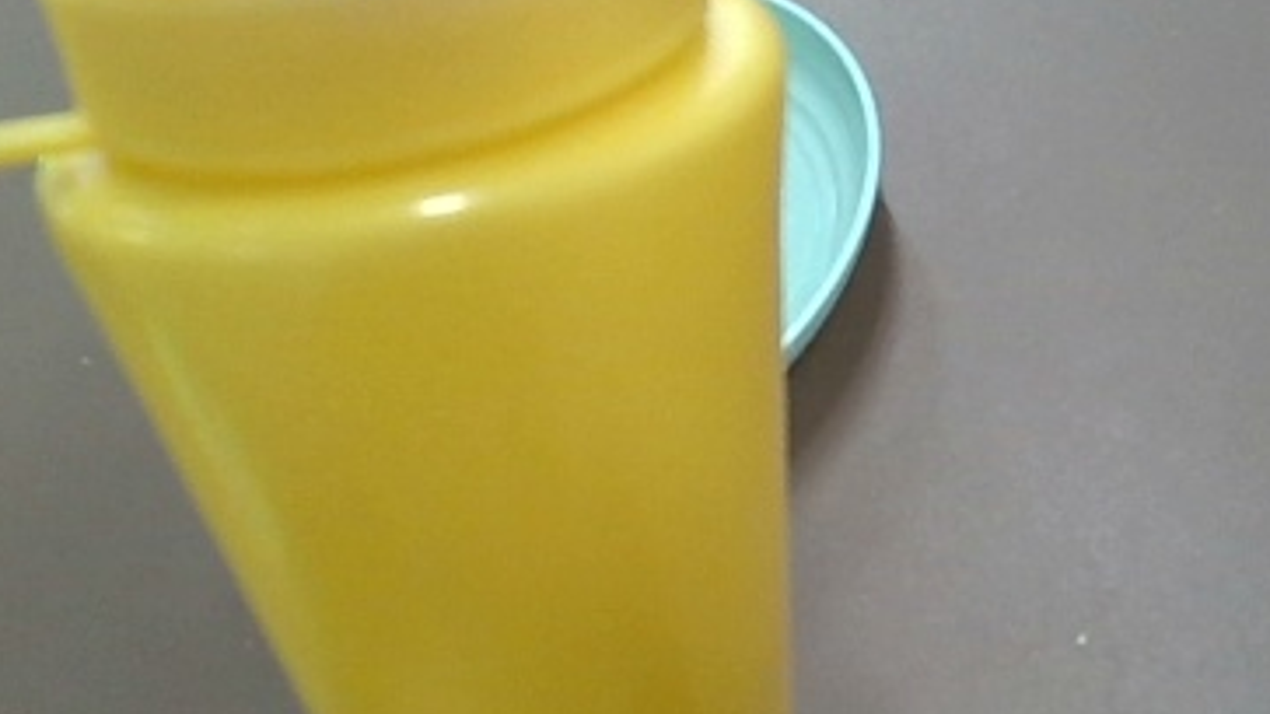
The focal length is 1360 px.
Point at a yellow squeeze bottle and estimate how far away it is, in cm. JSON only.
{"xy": [414, 225], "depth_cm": 6.1}
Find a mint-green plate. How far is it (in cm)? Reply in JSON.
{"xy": [834, 138], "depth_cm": 36.4}
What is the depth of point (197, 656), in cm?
33.0
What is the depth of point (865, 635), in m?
0.286
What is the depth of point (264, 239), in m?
0.061
